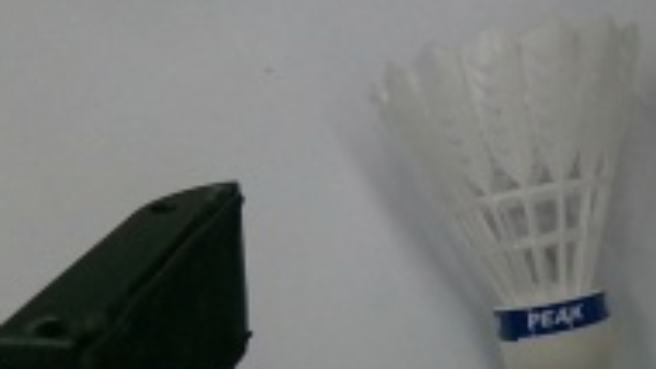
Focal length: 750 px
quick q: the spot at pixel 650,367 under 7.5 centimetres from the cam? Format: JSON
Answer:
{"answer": false}
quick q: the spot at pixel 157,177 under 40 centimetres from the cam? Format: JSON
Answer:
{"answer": true}
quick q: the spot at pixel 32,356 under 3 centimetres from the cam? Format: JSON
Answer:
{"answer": false}
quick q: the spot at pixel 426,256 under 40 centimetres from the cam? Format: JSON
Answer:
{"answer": true}
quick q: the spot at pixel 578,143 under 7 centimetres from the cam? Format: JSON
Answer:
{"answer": false}
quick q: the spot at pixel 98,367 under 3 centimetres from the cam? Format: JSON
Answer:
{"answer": false}
